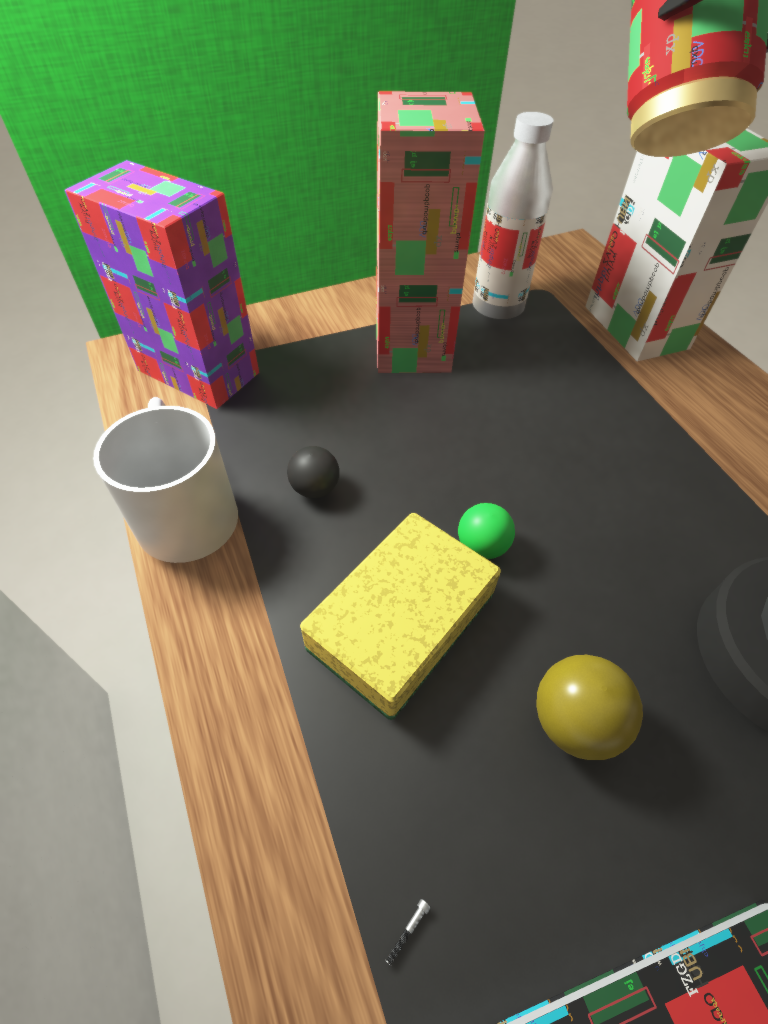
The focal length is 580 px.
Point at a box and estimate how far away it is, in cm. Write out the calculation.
Position in the image: (423, 224)
Edge pixels: (377, 232), (470, 232)
Size in pixels = 470 − 377 = 93 px
Actual size ≈ 7.0 cm
Depth = focal length × actual size ÷ size in pixels = 580 × 7.0 ÷ 93 = 43.7 cm
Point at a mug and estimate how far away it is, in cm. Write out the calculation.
Position in the image: (162, 458)
Edge pixels: (134, 413), (213, 551)
Size in pixels = √((213 − 134)² + (551 − 413)²) = 159 px
Actual size ≈ 10.8 cm
Depth = focal length × actual size ÷ size in pixels = 580 × 10.8 ÷ 159 = 39.4 cm
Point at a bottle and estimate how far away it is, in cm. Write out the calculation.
Position in the image: (515, 220)
Edge pixels: (487, 208), (544, 222)
Size in pixels = √((544 − 487)² + (222 − 208)²) = 59 px
Actual size ≈ 5.3 cm
Depth = focal length × actual size ÷ size in pixels = 580 × 5.3 ÷ 59 = 52.1 cm
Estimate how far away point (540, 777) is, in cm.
33.1
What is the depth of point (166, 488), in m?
0.351
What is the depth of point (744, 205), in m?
0.454
